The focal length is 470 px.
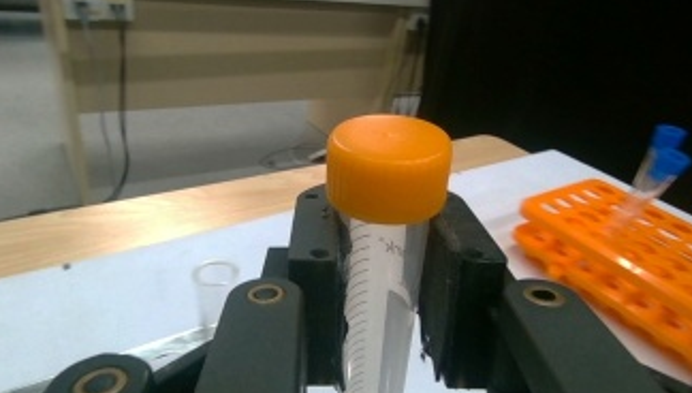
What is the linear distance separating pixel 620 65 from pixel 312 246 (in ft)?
4.177

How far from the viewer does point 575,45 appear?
121.5cm

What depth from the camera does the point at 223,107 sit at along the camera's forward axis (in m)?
2.416

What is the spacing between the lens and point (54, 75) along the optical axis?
1373 millimetres

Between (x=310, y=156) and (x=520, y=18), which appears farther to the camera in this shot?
(x=310, y=156)

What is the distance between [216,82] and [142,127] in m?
0.719

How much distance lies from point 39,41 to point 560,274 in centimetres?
373.3

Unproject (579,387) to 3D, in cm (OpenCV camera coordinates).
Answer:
(2.8, 2.3, 5.5)

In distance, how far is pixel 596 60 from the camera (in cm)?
117.7

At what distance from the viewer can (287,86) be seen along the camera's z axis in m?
1.702

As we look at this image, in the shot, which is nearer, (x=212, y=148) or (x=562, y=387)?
(x=562, y=387)

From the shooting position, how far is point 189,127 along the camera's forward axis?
213.7cm

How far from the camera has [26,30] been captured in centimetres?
331.8

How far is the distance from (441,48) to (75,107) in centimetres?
110.6

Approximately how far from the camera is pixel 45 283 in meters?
0.287

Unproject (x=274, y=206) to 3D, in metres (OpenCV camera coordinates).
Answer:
(-0.070, 0.010, 0.451)

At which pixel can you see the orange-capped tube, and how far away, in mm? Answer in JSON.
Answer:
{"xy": [385, 242], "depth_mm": 87}

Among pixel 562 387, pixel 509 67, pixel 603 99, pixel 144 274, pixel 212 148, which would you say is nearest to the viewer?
pixel 562 387
